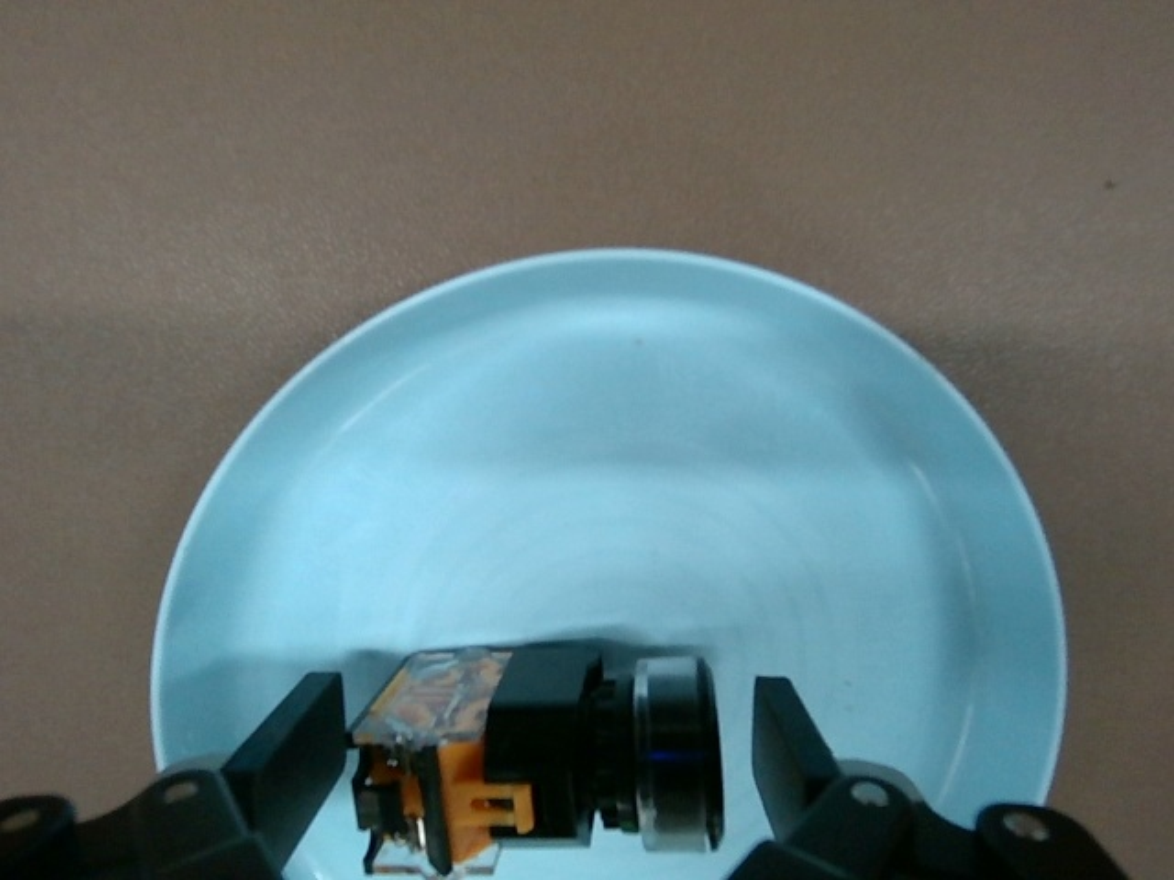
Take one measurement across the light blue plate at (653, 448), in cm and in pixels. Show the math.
Actual size ≈ 17.3 cm
Edges: (173, 565), (1050, 565)
Apparent size = 1050 - 173 = 877 px
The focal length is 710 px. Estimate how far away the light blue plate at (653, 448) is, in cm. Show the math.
Depth = focal length * actual size / apparent size = 710 * 17.3 / 877 = 14.0 cm
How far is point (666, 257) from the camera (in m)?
0.134
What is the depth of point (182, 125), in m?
0.143
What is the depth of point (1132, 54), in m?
0.154
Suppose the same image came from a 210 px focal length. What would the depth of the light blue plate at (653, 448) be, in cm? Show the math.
Depth = focal length * actual size / apparent size = 210 * 17.3 / 877 = 4.1 cm
